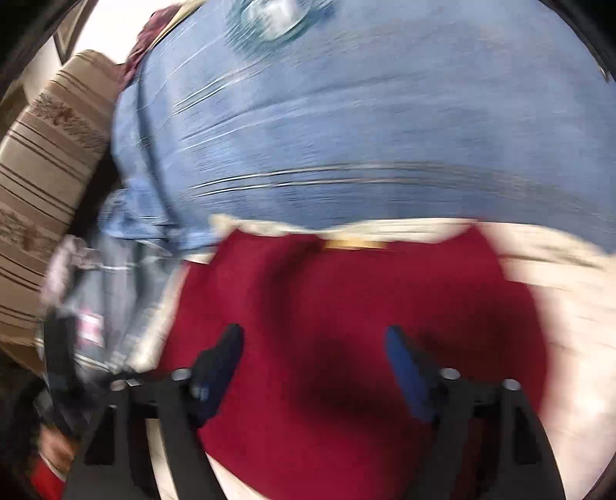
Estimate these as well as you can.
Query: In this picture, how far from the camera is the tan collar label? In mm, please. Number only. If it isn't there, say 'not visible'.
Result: 248
